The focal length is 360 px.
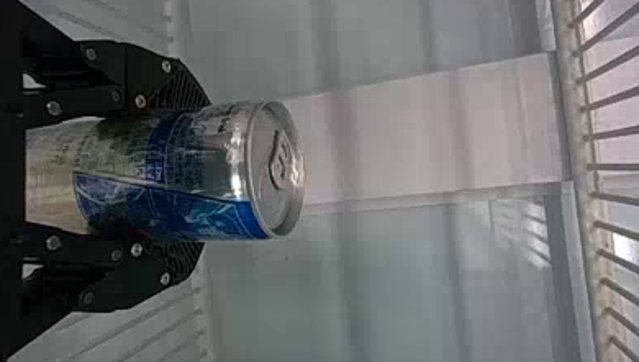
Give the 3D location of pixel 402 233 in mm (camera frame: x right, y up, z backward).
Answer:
(63, -40, -272)

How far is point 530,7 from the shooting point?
0.236 m

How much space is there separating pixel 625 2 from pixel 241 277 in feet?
1.028

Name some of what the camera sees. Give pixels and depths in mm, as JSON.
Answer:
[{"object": "silver-and-blue can", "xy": [174, 176], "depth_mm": 123}]

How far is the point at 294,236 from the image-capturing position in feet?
0.980

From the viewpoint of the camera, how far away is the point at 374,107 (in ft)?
0.838

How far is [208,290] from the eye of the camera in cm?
30.4

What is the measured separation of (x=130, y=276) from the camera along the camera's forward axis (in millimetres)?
126

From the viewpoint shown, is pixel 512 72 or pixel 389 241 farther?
pixel 389 241

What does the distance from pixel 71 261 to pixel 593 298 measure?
0.262m

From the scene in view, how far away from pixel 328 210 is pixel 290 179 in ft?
0.484

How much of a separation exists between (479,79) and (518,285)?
146 millimetres

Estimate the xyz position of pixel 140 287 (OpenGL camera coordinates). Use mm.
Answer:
(-66, -39, -132)

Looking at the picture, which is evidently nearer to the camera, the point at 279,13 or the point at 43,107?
the point at 43,107

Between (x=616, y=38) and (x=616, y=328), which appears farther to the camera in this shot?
(x=616, y=328)

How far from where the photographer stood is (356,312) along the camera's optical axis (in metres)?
0.286

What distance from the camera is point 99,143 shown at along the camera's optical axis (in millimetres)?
134

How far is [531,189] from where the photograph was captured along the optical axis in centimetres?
24.2
